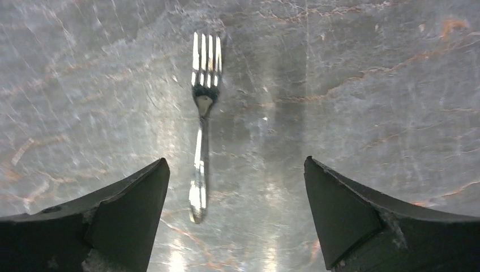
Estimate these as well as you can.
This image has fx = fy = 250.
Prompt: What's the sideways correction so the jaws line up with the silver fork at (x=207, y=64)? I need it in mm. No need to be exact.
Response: 23 mm to the left

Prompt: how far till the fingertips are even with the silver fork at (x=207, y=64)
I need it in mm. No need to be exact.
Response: about 83 mm

